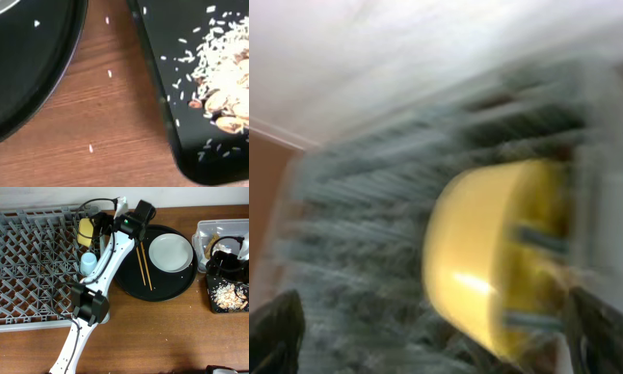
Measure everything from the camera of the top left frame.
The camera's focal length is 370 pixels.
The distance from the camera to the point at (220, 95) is 0.354 meters.
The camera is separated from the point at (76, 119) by 0.362 meters.
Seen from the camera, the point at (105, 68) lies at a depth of 0.357 meters.
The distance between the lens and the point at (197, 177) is 0.340 meters.
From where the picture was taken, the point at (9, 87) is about 0.357 meters away.
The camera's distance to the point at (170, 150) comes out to 0.363 meters.
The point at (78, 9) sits 0.338 meters from the camera.
